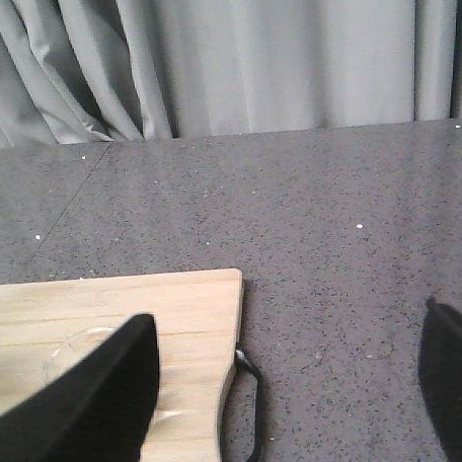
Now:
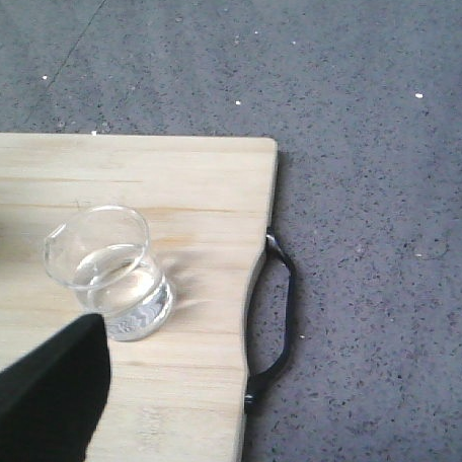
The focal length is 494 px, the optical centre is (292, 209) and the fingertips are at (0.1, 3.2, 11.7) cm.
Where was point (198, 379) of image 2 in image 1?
out of view
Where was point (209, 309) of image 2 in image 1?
[185, 418]
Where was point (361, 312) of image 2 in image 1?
[322, 411]
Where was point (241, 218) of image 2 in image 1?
[212, 337]
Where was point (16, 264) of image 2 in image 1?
[11, 395]
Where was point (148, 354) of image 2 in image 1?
out of view
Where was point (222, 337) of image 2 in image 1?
[198, 442]
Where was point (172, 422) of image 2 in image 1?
out of view
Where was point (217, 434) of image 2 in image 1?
out of view
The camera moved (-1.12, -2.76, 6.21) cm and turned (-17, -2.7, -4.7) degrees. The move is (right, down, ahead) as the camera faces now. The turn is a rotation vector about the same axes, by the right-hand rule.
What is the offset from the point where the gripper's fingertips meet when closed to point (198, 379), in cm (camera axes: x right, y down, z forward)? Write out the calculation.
Same point in image 1: out of view, so can't triangulate
Depth by eye ≈ 25.2 cm
Right of the camera = (x − centre x) × depth ÷ focal length = (198 − 292) × 25.2 ÷ 494 = -4.8 cm
Down from the camera = (y − centre y) × depth ÷ focal length = (379 − 209) × 25.2 ÷ 494 = 8.7 cm
Offset = (right, down, depth) − fingertips = (-4.8, 8.7, 25.2) − (0.1, 3.2, 11.7) = (-4.9, 5.5, 13.5) cm
Between the fingers? no
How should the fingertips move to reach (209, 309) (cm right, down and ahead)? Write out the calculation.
Same point in image 1: (185, 418)
Lens distortion: small
Without the rotation = (185, 418) rotated by (17, 2.7, 4.7) degrees = (206, 252)
Disparity in y = 252 − 309 = -57 px
Pixels from centre = 252 − 209 = 43 px
Depth = (focal length × move down − pixels from centre × move ahead) ÷ disparity = (494 × (-2.76) − 43 × 6.21) ÷ (-57) = (-1363.44 − 267.03) ÷ (-57) = -1630.47 ÷ (-57) = 28.6 cm
Right of the camera = (x − centre x) × depth ÷ focal length = (209 − 292) × 28.6 ÷ 494 = -4.8 cm
Down from the camera = (y − centre y) × depth ÷ focal length = (309 − 209) × 28.6 ÷ 494 = 5.8 cm
Offset = (right, down, depth) − fingertips = (-4.8, 5.8, 28.6) − (0.1, 3.2, 11.7) = (-4.9, 2.6, 16.9) cm
Between the fingers? no
